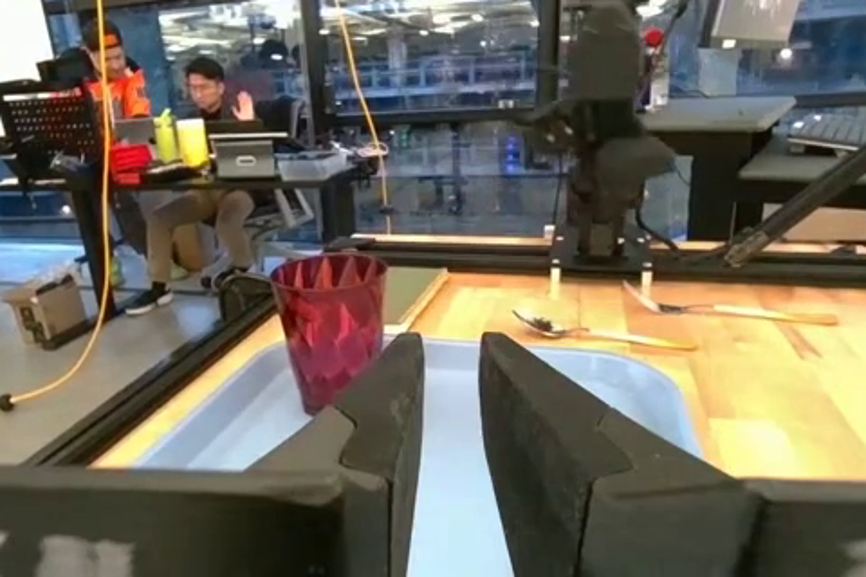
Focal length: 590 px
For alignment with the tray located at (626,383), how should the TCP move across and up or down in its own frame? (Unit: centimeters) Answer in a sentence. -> To line the gripper up with the tray located at (626,383) in its own frame, it should move 17.5 cm right and 19.9 cm down.
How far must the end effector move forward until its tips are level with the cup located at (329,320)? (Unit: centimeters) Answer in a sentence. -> Along the tool axis, the cup located at (329,320) sits beyond the tool tip by 29.5 cm.
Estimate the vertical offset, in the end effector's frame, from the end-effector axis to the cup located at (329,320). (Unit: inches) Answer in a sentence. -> The up/down offset of the cup located at (329,320) from the tool axis, in gripper coordinates, is 5.4 in down.
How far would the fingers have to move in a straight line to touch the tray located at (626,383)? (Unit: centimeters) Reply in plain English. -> Straight-line range from the fingertips to the tray located at (626,383): 40.7 cm.
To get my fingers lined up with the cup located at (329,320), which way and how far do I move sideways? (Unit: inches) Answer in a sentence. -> For the fingers to line up with the cup located at (329,320), the hand should shift 2.4 in left.
